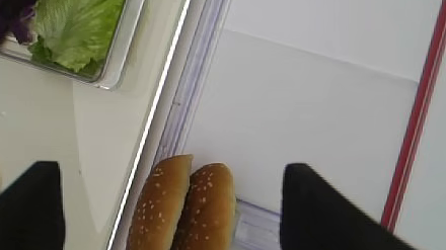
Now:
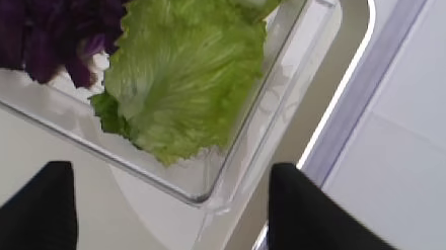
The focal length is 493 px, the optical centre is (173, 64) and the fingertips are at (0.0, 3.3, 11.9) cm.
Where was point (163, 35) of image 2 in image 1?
out of view
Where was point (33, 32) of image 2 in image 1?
out of view
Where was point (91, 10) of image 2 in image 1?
out of view
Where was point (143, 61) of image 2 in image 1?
[57, 9]
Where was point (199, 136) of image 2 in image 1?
[96, 48]
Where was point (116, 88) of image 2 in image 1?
[41, 29]
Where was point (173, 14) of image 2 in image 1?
out of view
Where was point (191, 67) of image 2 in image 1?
[86, 3]
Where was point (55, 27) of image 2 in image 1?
out of view
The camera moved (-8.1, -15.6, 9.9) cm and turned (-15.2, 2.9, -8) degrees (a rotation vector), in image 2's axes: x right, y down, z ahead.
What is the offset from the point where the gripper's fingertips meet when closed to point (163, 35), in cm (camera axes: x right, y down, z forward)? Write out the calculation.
Same point in image 1: out of view, so can't triangulate
Depth ≈ 25.3 cm
Right of the camera = (x − centre x) × depth / focal length = (163 − 173) × 25.3 / 493 = -0.5 cm
Down from the camera = (y − centre y) × depth / focal length = (35 − 64) × 25.3 / 493 = -1.5 cm
From the fingertips = (right, down, depth) − fingertips = (-0.5, -1.5, 25.3) − (0.0, 3.3, 11.9) = (-0.5, -4.8, 13.4) cm
Is that point where the fingertips would close? no
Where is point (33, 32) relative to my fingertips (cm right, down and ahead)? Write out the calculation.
Same point in image 1: out of view, so can't triangulate
Depth ≈ 26.4 cm
Right of the camera = (x − centre x) × depth / focal length = (33 − 173) × 26.4 / 493 = -7.5 cm
Down from the camera = (y − centre y) × depth / focal length = (32 − 64) × 26.4 / 493 = -1.7 cm
From the fingertips = (right, down, depth) − fingertips = (-7.5, -1.7, 26.4) − (0.0, 3.3, 11.9) = (-7.5, -5.0, 14.5) cm
Is that point where the fingertips would close? no
